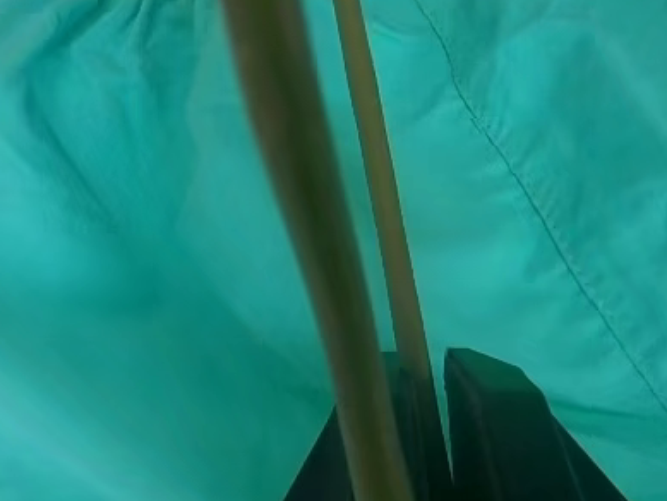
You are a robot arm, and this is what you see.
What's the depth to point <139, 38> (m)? approximately 0.164 m
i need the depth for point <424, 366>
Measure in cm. approximately 9.3 cm
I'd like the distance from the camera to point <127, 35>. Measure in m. approximately 0.164 m
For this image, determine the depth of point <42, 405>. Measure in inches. approximately 5.7 in
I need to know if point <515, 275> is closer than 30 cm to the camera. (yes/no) yes
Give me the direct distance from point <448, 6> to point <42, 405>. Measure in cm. approximately 12.1 cm
